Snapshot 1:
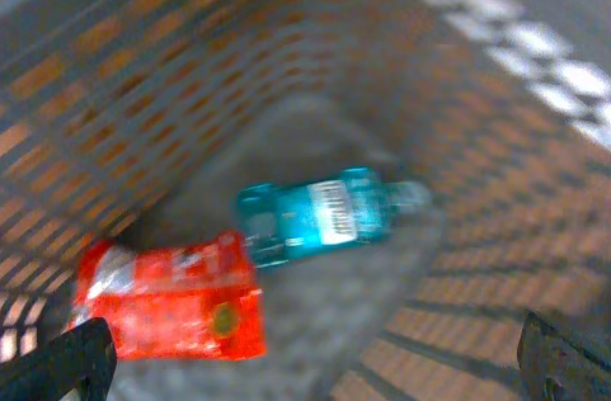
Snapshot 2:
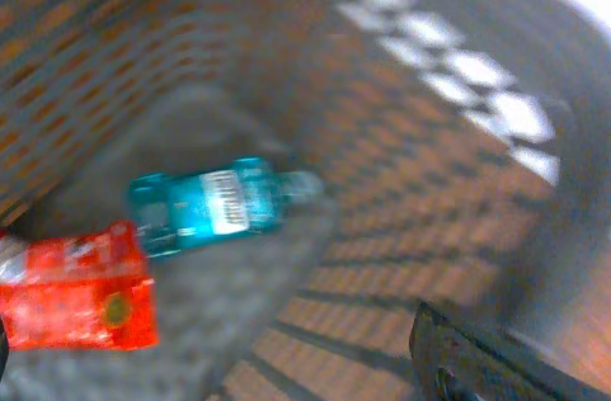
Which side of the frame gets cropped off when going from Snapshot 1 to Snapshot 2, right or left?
left
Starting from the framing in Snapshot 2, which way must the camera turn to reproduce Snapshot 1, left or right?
left
